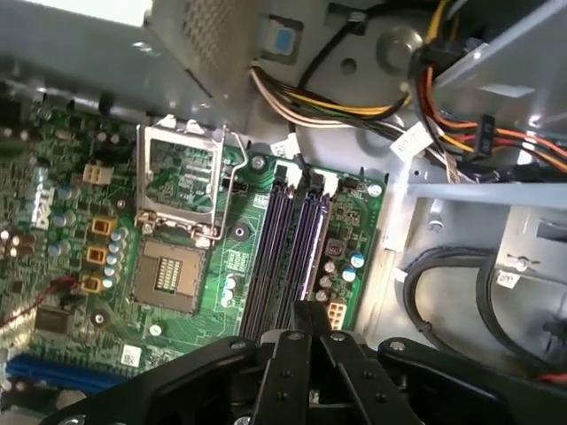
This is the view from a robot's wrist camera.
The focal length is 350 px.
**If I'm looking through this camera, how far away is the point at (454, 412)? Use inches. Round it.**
Looks like 4 inches.

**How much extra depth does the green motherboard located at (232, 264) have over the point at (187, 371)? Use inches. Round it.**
Around 5 inches, I think.

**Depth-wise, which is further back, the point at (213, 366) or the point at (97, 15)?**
It would be the point at (213, 366).

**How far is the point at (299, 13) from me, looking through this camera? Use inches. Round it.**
The camera is 8 inches from the point at (299, 13).

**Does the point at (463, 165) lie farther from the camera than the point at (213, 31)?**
yes

